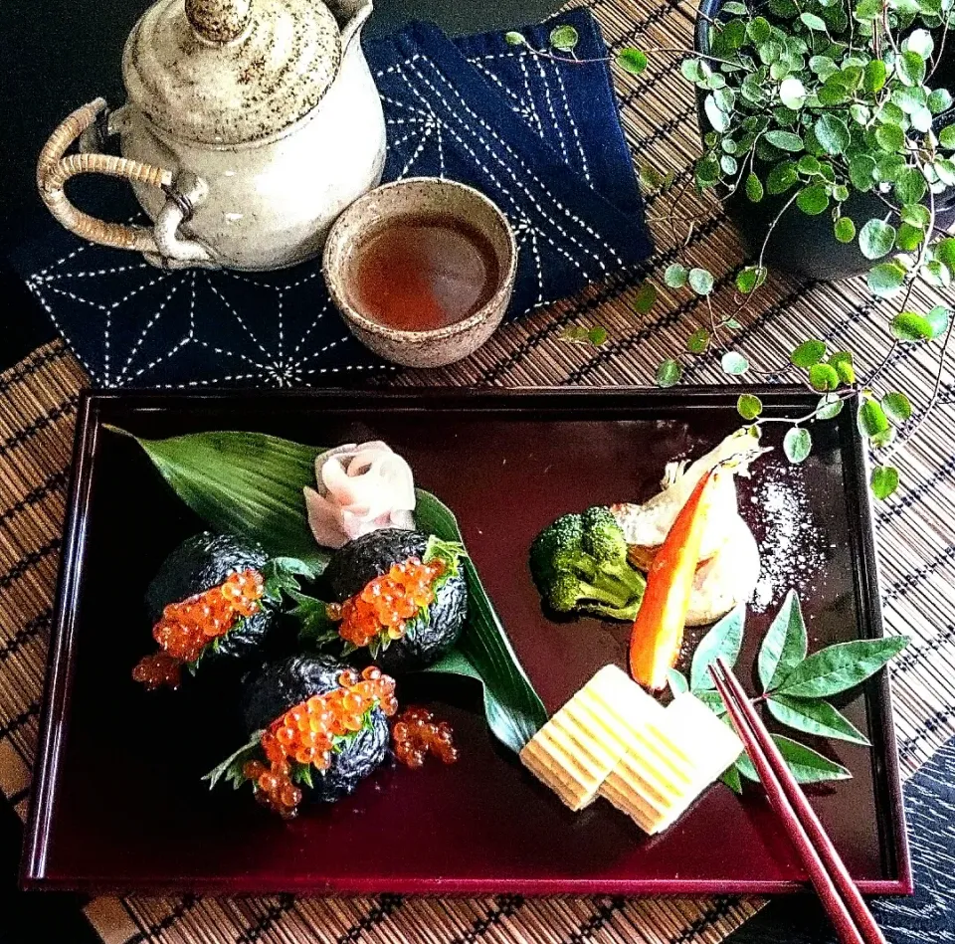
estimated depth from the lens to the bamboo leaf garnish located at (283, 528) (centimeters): 71.5
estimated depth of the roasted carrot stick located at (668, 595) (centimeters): 68.4
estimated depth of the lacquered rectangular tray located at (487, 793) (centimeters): 67.6
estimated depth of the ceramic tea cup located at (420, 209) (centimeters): 74.9
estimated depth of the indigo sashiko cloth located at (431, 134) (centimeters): 79.7
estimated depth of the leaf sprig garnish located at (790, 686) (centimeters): 68.0
